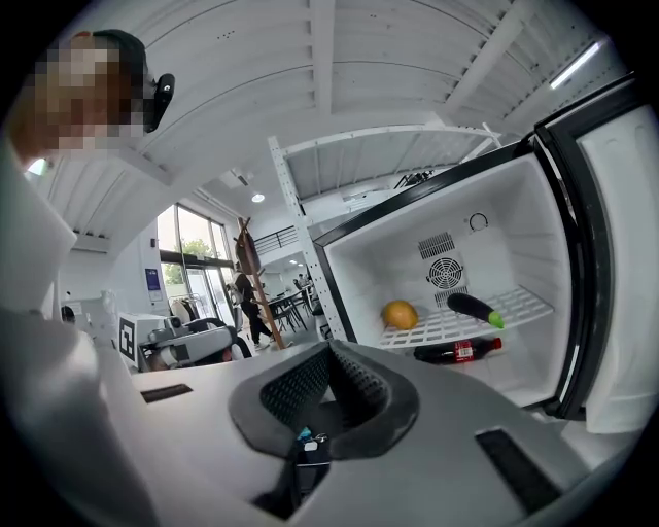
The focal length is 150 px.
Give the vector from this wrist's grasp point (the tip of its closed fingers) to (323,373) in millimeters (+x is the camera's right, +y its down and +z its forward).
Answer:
(3, 22, -12)

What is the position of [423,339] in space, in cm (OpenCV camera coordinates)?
(18.0, 14.5, 25.8)

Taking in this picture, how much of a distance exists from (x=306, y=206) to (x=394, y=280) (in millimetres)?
1114

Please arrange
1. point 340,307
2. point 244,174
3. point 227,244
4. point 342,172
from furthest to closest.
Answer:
point 227,244 > point 244,174 > point 342,172 > point 340,307

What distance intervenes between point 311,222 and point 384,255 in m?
0.37

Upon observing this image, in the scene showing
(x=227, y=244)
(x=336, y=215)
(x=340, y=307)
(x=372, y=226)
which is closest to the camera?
(x=372, y=226)

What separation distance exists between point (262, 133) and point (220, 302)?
4.72 metres

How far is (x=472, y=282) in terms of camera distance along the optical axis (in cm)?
30.6

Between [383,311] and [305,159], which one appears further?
[305,159]

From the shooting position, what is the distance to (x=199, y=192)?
144.67 inches

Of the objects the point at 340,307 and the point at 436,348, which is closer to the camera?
the point at 340,307

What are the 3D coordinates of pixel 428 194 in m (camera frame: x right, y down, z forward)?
(0.134, -0.096, 0.182)

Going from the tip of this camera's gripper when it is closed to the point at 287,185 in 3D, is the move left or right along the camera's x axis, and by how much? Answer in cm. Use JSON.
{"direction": "left", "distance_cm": 19.2}

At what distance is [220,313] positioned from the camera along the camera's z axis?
399.3 cm

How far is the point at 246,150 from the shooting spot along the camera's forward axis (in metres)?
1.28

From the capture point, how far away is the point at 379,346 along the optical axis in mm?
296

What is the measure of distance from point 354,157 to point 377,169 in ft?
1.09

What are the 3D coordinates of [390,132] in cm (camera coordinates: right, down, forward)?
(35.3, -77.2, 71.8)

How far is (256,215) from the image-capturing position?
620.9cm

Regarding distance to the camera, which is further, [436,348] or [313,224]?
[313,224]

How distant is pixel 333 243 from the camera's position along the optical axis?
28.2 cm

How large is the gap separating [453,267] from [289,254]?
623.3cm

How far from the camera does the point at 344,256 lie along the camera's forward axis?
0.32m

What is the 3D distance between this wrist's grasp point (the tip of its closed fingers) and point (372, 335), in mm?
247

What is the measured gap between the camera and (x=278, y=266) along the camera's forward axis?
6128mm

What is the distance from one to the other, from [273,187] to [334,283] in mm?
5862

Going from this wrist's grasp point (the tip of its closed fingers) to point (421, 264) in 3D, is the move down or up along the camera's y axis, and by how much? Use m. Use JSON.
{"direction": "up", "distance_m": 0.053}
